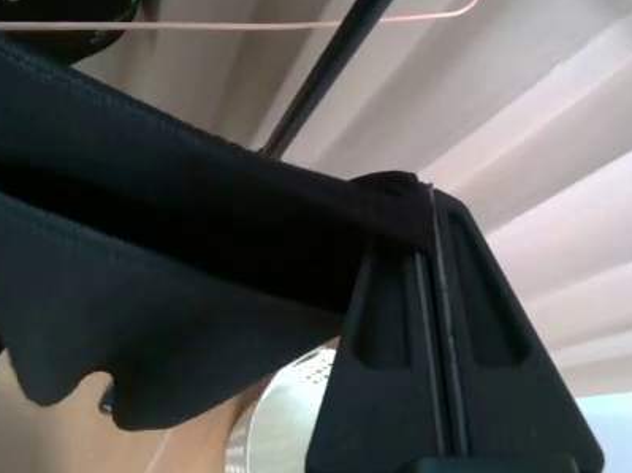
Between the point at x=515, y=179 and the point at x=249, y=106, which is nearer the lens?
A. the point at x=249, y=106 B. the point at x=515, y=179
B
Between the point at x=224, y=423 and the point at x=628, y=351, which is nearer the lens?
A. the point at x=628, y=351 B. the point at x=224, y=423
A
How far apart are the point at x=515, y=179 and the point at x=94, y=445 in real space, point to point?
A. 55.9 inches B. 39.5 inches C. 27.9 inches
B
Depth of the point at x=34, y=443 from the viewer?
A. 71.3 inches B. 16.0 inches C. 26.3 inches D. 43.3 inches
D
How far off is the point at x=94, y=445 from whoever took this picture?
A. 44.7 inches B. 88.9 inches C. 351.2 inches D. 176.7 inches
A
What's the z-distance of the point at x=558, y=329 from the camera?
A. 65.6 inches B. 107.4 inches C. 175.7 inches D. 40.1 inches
D
